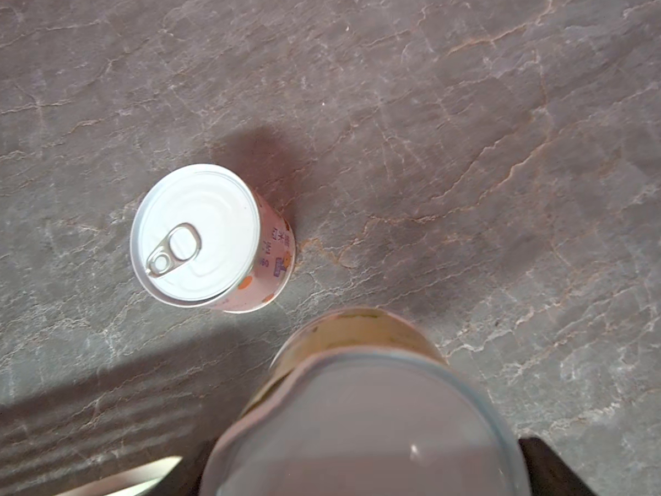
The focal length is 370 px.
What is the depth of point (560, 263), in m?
0.234
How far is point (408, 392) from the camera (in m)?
0.080
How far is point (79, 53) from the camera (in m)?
0.321
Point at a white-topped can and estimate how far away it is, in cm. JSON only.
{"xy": [213, 245], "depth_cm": 20.2}
